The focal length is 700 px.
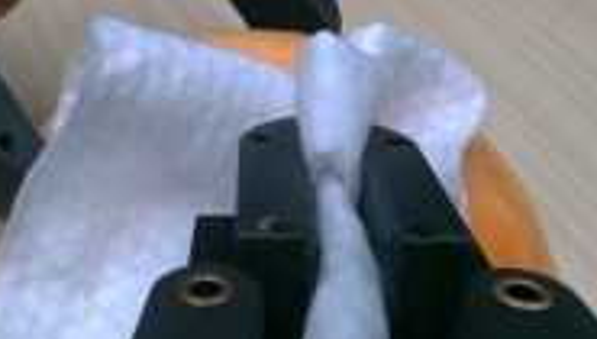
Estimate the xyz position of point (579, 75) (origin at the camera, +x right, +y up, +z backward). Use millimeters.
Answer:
(130, 44, -333)

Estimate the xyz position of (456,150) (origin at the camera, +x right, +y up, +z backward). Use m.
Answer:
(0.031, 0.004, -0.140)

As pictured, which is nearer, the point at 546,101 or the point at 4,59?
the point at 4,59

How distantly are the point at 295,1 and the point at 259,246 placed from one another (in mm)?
115

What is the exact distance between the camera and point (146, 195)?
10.9 cm

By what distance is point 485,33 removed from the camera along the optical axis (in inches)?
13.73

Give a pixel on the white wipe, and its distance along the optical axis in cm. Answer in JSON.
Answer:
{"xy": [101, 208], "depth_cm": 10.5}

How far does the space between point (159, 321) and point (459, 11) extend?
0.324 m

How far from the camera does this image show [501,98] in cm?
31.5

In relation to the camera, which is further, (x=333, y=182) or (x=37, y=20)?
(x=37, y=20)

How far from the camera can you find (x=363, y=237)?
0.288 feet

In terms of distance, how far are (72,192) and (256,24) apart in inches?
3.84

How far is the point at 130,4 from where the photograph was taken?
1.093 ft

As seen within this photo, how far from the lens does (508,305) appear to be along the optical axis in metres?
0.068

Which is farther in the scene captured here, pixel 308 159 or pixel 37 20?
pixel 37 20

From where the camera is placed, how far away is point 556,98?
12.60 inches

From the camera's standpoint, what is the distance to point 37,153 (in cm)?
10.7
